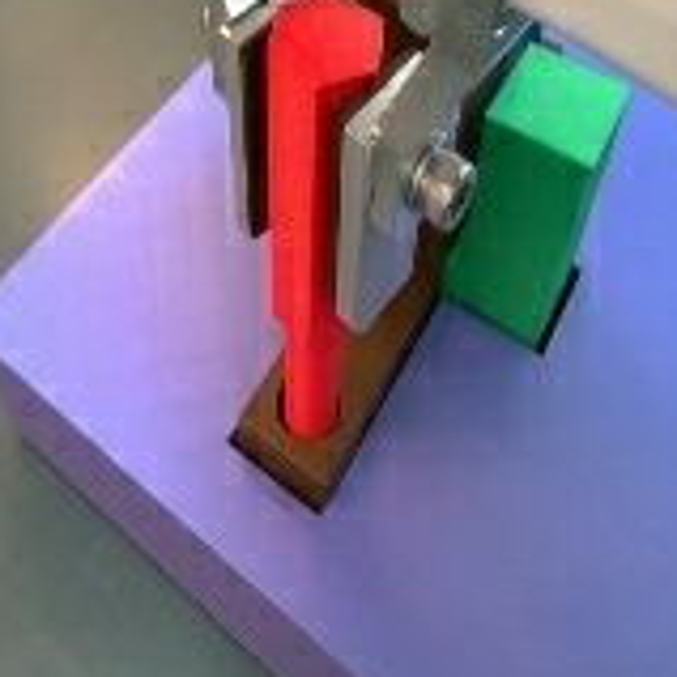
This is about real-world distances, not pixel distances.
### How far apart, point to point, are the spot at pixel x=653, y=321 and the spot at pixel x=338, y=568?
12.2 centimeters.

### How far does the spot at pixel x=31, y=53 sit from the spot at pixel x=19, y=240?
11.7 centimeters.

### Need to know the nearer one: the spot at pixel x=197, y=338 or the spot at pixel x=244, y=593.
The spot at pixel x=244, y=593.

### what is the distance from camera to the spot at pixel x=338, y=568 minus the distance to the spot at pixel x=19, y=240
-12.8 centimeters.

